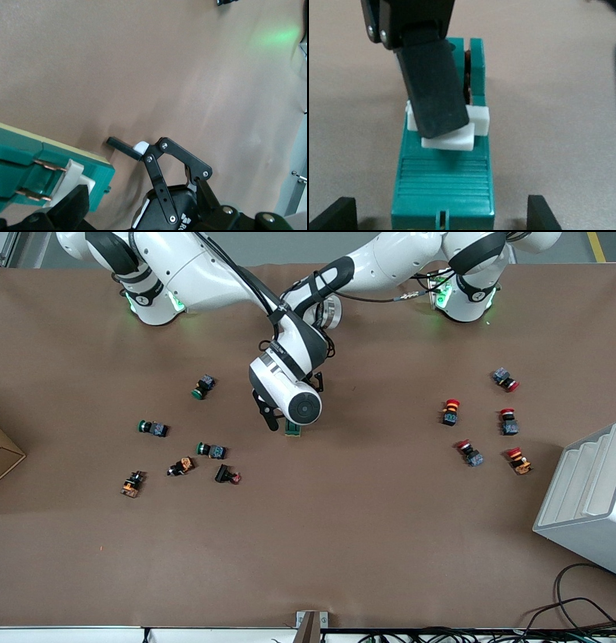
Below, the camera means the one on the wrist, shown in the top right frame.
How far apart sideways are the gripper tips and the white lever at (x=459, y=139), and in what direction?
right 1.0 centimeters
